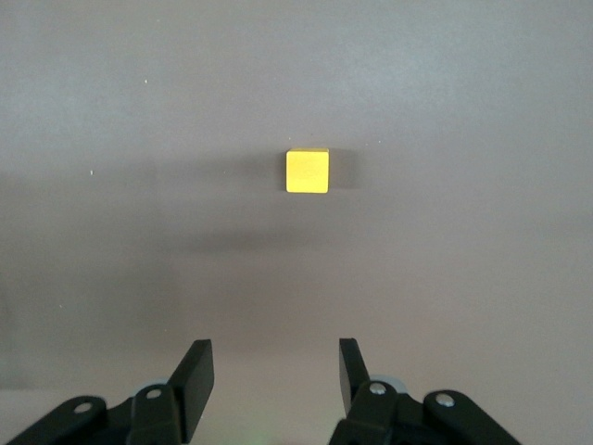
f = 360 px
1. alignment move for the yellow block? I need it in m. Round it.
right by 0.02 meters, up by 0.10 meters
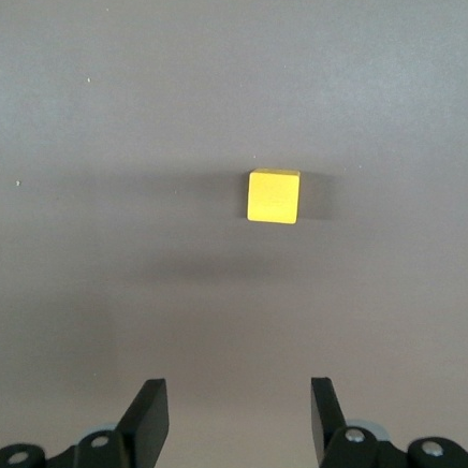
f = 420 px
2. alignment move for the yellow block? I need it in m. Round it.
right by 0.02 meters, up by 0.09 meters
